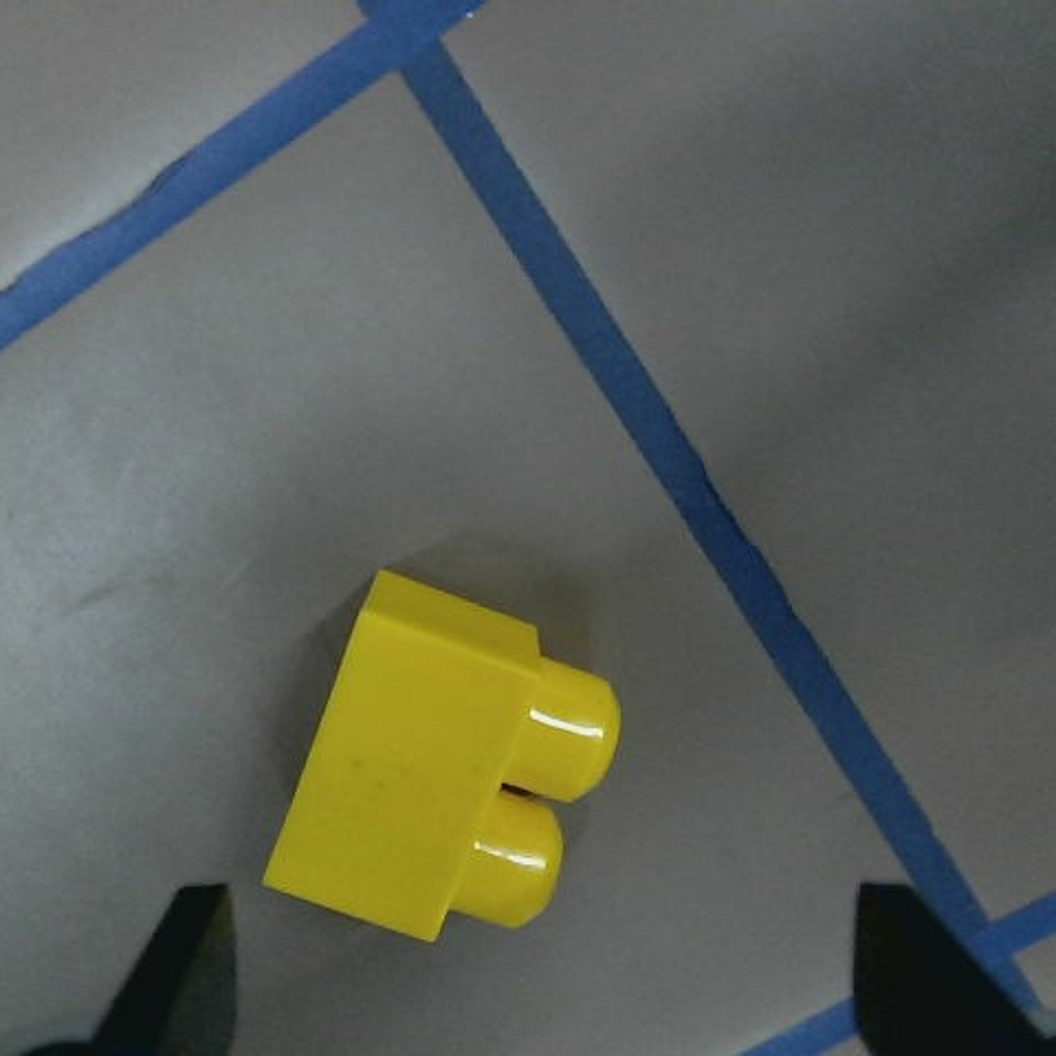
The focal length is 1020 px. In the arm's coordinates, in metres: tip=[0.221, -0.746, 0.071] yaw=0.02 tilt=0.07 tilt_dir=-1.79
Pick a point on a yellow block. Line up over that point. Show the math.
Yellow block: pixel (414, 823)
Where the gripper would land: (539, 780)
Offset right in the image ≈ -0.025 m
Offset up in the image ≈ -0.006 m
Image right, in the arm's axes = (cos(yaw), sin(yaw)) = (cos(0.02), sin(0.02)) = (1.000, 0.020)
Image up, in the arm's axes = (-sin(yaw), cos(yaw)) = (-0.020, 1.000)
Move = offset right × image right + offset up × image up = -0.025 × (1.000, 0.020) + (-0.006) × (-0.020, 1.000) = (-0.025, -0.007) m
New position = tip + move = (0.221, -0.746) + (-0.025, -0.007) = (0.196, -0.753) m
Distance to move = √((-0.025)² + (-0.007)²) = 0.026 m
Already lined up (within 0.02 m)? 0.026 ≥ 0.02, so no
